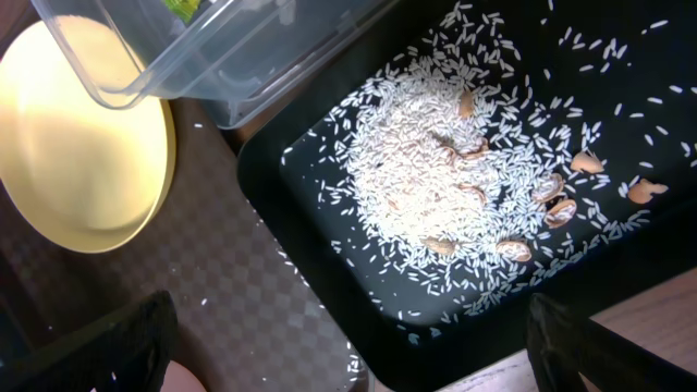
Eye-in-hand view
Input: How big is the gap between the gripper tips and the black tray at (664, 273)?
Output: Around 16.7 cm, I'd say.
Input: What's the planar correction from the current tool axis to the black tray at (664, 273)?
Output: It's 15.1 cm right and 3.2 cm down.
